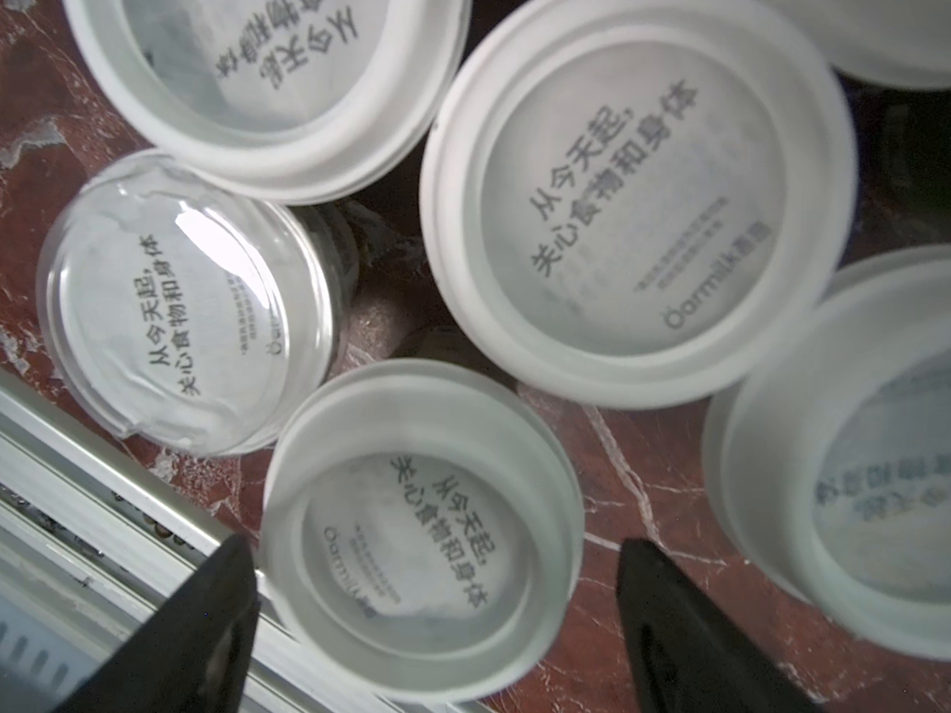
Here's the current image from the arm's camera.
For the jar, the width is 0.068 metres.
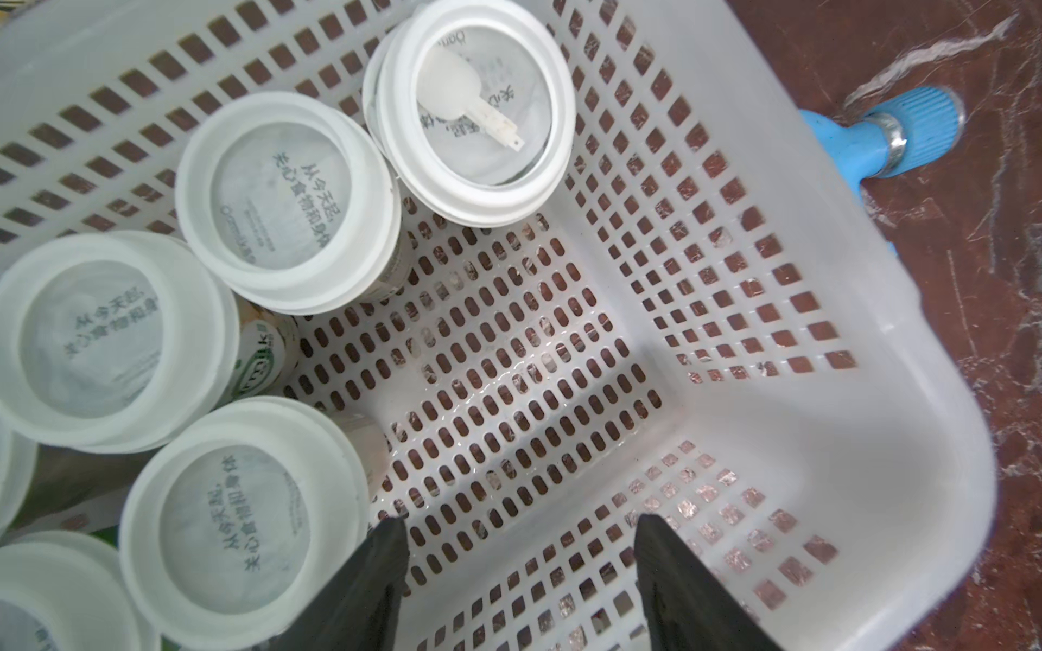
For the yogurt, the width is 0.068 metres.
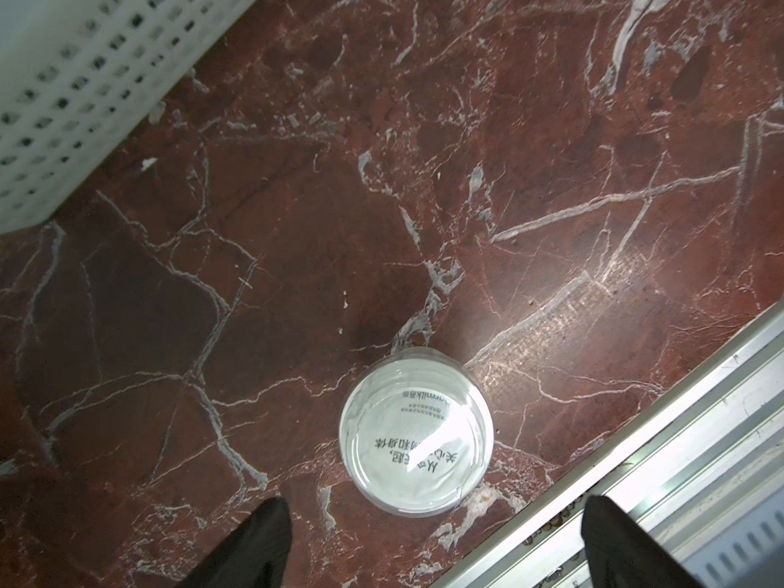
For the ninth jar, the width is 0.071 metres.
